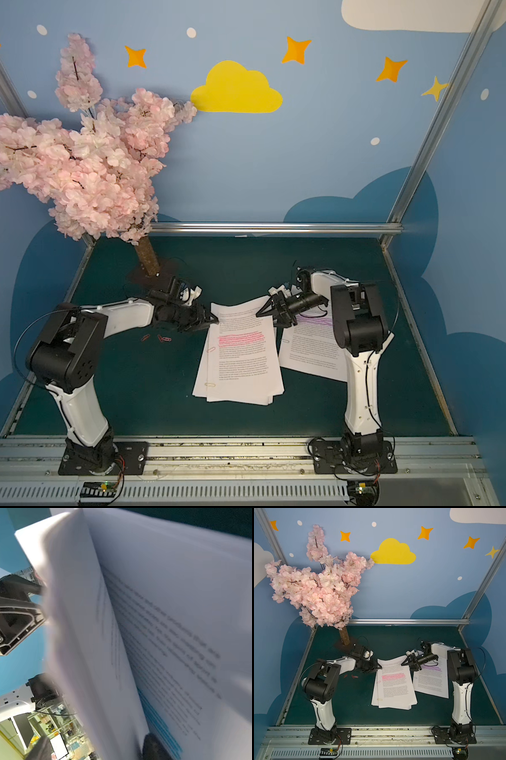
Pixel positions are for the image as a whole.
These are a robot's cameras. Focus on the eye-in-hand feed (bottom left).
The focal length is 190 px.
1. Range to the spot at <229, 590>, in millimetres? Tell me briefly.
The camera sees the spot at <229, 590> at a depth of 70 millimetres.
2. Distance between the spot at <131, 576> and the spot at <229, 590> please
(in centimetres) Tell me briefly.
distance from the spot at <131, 576> to the spot at <229, 590> is roughly 5.7 centimetres
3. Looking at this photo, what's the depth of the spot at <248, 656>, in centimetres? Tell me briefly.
The spot at <248, 656> appears at a camera distance of 7.4 centimetres.
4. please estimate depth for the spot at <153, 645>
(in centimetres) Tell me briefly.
The camera sees the spot at <153, 645> at a depth of 12.4 centimetres.
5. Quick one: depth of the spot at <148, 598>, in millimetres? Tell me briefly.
The z-distance from the camera to the spot at <148, 598> is 108 millimetres.
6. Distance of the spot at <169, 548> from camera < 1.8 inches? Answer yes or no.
No.
